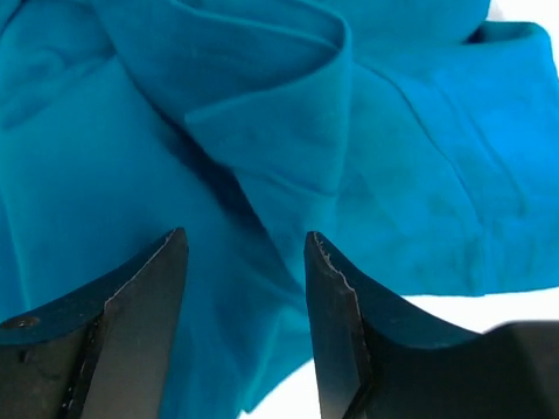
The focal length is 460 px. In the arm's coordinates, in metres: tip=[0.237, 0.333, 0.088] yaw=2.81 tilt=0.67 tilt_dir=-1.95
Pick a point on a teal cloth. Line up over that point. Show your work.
Teal cloth: pixel (252, 77)
Where the gripper would land: (245, 214)
Offset right in the image ≈ 0.002 m
Offset up in the image ≈ 0.053 m
Image right, in the arm's axes = (cos(yaw), sin(yaw)) = (cos(2.81), sin(2.81)) = (-0.946, 0.326)
Image up, in the arm's axes = (-sin(yaw), cos(yaw)) = (-0.326, -0.946)
Move = offset right * image right + offset up * image up = 0.002 * (-0.946, 0.326) + 0.053 * (-0.326, -0.946) = (-0.019, -0.049) m
New position = tip + move = (0.237, 0.333) + (-0.019, -0.049) = (0.218, 0.284) m
Distance to move = sqrt((-0.019)^2 + (-0.049)^2) = 0.053 m
Already lined up (within 0.02 m)? 0.053 >= 0.02, so no
